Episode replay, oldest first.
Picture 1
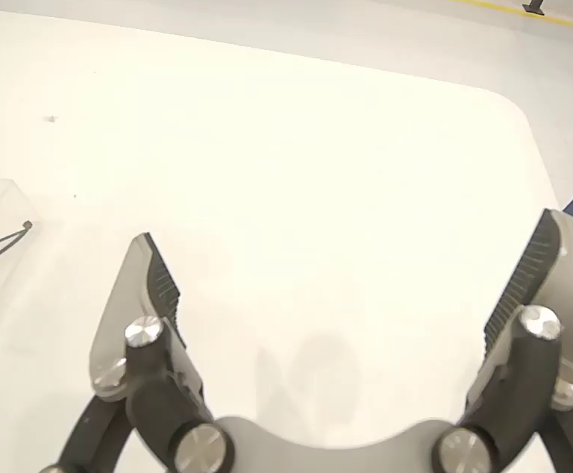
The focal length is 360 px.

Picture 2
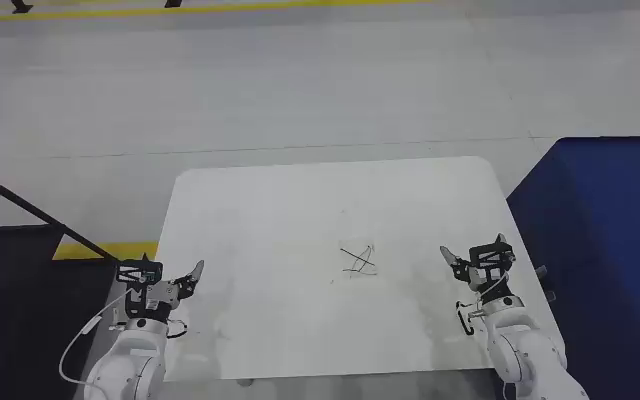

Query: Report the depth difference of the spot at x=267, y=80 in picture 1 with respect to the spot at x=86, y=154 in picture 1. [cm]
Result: Around 7.0 centimeters
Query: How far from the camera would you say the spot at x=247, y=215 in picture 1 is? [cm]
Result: Around 27.5 centimeters
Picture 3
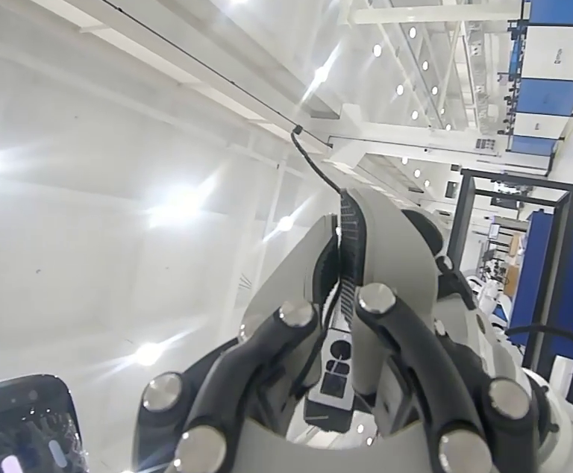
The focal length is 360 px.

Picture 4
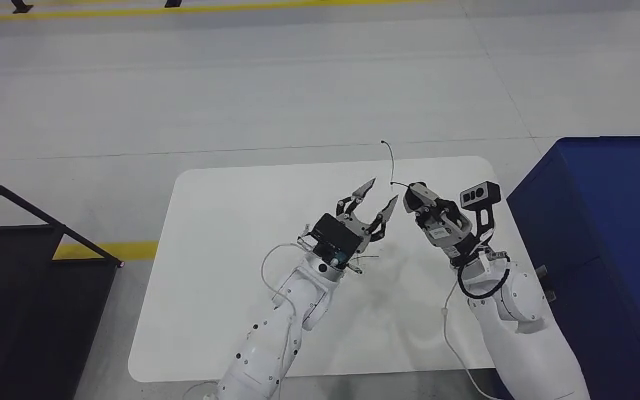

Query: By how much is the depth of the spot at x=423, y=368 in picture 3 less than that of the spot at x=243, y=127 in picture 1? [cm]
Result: 25.8 centimeters
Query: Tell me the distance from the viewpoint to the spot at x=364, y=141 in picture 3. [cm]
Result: Around 531.5 centimeters
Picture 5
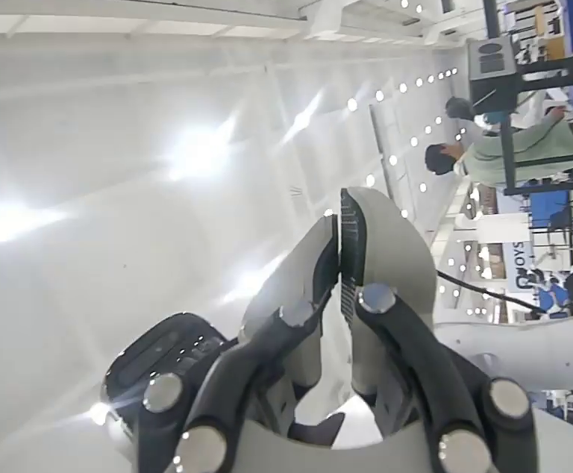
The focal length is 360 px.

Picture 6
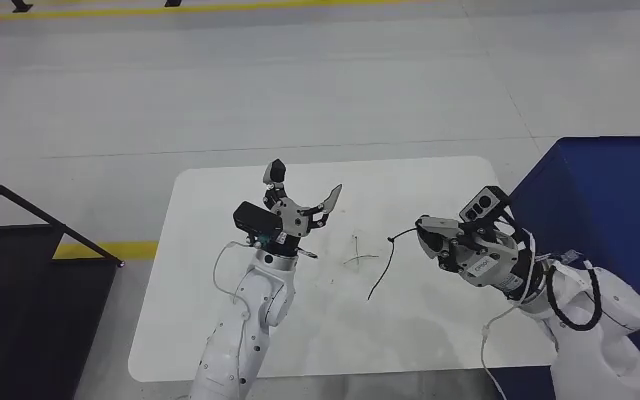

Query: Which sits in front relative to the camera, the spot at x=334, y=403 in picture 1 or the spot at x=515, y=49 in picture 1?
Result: The spot at x=334, y=403 in picture 1
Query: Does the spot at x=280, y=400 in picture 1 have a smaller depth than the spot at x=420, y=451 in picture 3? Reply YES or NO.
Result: NO
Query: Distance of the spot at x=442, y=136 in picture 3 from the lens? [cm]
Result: Around 500.8 centimeters
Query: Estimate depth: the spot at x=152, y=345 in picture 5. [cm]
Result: Around 44.4 centimeters
